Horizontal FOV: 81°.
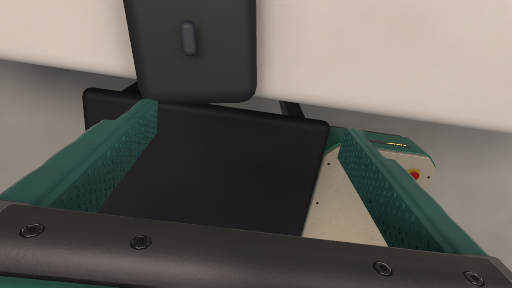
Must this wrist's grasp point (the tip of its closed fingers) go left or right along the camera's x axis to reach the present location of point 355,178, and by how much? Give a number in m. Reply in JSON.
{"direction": "right", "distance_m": 0.063}

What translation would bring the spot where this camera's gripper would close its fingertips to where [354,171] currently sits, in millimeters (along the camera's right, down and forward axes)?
(63, 26, -25)

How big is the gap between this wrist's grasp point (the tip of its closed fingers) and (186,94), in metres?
0.071

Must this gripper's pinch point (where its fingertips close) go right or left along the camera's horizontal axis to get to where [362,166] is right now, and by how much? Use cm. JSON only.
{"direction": "right", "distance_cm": 6.4}

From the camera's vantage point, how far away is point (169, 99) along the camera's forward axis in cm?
24.6

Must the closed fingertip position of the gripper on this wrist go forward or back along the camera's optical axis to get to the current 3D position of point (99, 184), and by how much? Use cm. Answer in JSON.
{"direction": "back", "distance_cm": 8.2}

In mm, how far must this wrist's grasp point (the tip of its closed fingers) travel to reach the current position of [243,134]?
376

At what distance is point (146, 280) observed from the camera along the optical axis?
60 millimetres

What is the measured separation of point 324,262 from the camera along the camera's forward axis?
0.073m

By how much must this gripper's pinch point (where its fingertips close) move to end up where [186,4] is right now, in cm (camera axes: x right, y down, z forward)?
(-4.7, -9.1, 0.7)

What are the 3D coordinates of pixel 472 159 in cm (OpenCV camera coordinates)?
(82.8, 5.9, 114.5)

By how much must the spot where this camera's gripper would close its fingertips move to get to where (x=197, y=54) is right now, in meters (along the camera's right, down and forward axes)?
(-0.042, -0.059, 0.021)

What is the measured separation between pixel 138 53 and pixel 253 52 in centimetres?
8.9

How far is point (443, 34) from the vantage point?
0.253 meters

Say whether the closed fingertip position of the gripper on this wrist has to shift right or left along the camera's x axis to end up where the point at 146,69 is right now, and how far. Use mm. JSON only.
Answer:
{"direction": "left", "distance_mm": 83}

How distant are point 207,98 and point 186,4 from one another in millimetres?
71

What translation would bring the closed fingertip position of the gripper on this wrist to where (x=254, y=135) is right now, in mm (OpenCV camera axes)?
(0, -7, 377)

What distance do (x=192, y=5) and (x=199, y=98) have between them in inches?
2.73

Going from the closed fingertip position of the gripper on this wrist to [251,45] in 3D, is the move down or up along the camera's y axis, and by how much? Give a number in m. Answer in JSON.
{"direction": "up", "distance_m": 0.067}

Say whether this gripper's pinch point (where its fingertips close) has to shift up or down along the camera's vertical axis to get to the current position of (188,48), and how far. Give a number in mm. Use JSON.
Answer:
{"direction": "up", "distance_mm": 60}
